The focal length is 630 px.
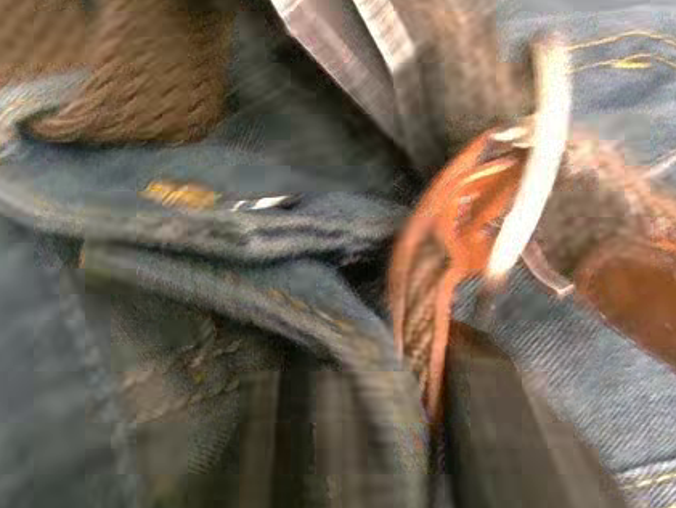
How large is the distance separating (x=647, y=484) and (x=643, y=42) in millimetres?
115

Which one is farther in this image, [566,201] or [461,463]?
[566,201]

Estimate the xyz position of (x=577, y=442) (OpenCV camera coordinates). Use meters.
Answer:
(0.027, 0.021, 0.070)

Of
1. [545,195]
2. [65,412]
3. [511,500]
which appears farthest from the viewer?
[65,412]

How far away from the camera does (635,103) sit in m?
0.157

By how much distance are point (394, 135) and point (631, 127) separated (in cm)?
8.7

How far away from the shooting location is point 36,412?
0.341 feet

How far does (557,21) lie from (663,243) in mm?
111

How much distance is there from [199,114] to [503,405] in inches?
3.13

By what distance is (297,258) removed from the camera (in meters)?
0.086

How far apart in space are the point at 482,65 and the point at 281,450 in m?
0.061

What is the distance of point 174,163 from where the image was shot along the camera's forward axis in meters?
0.111

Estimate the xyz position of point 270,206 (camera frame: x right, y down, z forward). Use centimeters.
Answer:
(-1.0, -0.7, 9.2)

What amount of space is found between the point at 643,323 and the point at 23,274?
4.17 inches

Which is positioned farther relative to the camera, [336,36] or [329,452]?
[336,36]

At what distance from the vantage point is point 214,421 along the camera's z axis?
98 mm

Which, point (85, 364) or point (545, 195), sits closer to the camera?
point (545, 195)

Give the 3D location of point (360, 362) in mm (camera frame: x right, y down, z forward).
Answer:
(3, 13, 74)

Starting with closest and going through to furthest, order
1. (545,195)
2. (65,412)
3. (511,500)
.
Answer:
(511,500)
(545,195)
(65,412)

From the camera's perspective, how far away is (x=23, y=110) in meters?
0.114

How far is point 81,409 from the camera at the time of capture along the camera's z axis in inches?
4.08

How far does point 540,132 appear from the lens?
0.272ft

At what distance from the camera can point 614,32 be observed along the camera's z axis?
0.169 m
